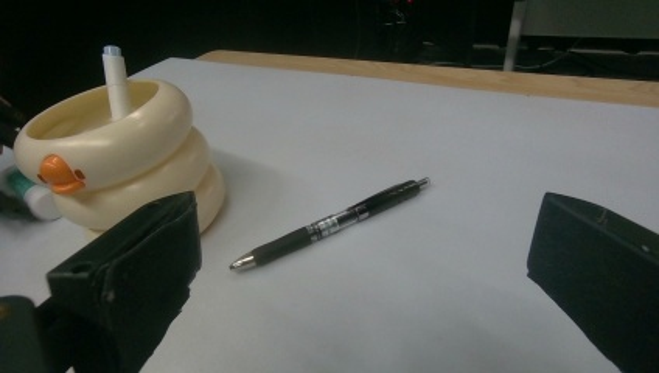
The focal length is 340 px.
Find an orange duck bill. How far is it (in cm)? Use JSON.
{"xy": [64, 179], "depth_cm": 17.7}
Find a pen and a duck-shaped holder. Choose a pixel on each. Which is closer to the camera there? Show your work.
Pen: at (401, 191), depth: about 23.9 cm
Duck-shaped holder: at (111, 163), depth: about 18.4 cm
Depths: 18.4 < 23.9
Closer: duck-shaped holder
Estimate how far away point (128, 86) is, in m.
0.23
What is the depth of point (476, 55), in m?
1.76
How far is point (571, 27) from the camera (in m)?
1.32
